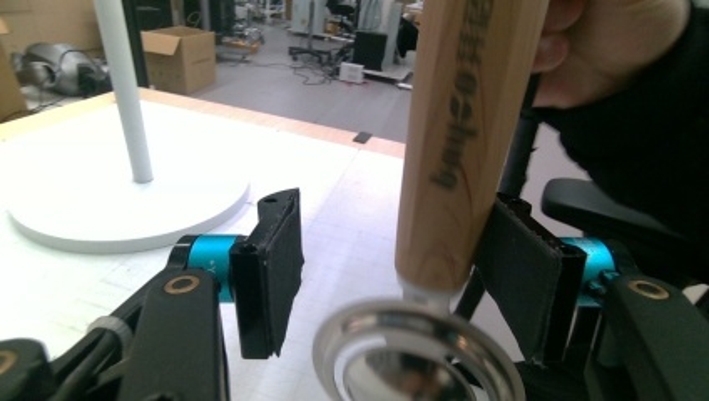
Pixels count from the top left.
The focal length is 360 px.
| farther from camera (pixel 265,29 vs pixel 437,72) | pixel 265,29 |
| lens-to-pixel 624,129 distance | 19.8 centimeters |
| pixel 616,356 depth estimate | 6.7 centimeters |
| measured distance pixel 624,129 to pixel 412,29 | 392.4 centimeters |
